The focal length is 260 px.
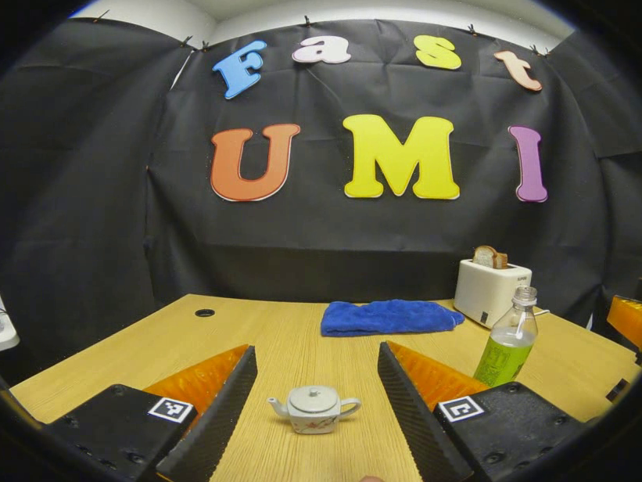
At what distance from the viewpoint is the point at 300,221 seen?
713 mm

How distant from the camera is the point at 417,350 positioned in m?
0.416

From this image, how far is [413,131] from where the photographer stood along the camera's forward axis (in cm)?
66.6

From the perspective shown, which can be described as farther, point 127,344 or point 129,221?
point 129,221

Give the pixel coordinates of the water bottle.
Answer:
(508, 339)

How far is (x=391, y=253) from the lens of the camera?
0.683 meters

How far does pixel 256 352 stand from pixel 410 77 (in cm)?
103.1

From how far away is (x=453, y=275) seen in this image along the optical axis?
677 millimetres

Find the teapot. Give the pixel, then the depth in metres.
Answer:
(313, 409), 0.198 metres

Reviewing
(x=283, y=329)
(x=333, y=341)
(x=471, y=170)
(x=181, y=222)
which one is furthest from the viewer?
(x=181, y=222)

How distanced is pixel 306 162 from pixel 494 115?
709mm

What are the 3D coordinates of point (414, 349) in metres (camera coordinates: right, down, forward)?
(0.182, 0.238, 0.421)

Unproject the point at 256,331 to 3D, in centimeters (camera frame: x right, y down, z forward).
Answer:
(-14.4, 22.7, 50.8)

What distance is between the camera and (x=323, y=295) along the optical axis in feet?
2.359

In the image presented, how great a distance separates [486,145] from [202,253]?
3.324ft

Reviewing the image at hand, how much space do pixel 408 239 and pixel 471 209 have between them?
0.229m

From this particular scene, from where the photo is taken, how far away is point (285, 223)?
2.352 ft

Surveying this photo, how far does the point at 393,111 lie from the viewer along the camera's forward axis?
67.1 centimetres

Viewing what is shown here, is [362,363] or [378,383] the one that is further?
[362,363]
